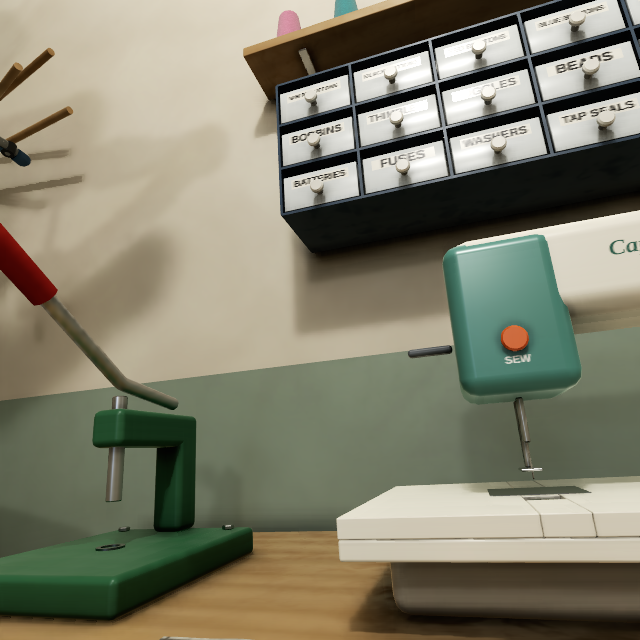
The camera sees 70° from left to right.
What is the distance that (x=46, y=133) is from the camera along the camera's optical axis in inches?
45.06

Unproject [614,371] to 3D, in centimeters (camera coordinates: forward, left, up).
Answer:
(63.4, -40.9, -7.2)

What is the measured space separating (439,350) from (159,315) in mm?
642

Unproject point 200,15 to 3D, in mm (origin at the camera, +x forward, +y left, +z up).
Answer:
(1083, 284, 723)

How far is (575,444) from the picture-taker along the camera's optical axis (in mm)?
626

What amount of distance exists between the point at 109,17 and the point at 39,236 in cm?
61.7

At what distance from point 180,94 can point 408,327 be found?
75.8 centimetres

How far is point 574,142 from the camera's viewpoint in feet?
1.914

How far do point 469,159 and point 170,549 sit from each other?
0.589 m

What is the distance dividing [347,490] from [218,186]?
635mm

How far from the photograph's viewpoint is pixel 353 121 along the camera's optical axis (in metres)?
0.707

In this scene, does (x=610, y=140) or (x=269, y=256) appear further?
(x=269, y=256)

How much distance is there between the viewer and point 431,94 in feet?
2.252

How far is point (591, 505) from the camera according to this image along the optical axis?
269mm

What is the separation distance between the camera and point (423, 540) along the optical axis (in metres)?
0.266

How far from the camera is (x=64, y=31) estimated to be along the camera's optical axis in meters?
1.233

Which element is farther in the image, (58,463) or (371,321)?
(58,463)

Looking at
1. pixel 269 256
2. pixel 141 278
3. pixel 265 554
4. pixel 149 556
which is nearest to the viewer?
pixel 149 556

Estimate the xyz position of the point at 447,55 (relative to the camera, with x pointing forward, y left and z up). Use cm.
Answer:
(67.3, -18.8, 39.0)

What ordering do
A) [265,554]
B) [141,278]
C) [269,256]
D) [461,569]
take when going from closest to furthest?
[461,569]
[265,554]
[269,256]
[141,278]

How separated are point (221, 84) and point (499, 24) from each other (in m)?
0.592

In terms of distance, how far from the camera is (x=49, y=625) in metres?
0.337

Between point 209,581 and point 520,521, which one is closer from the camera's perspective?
point 520,521
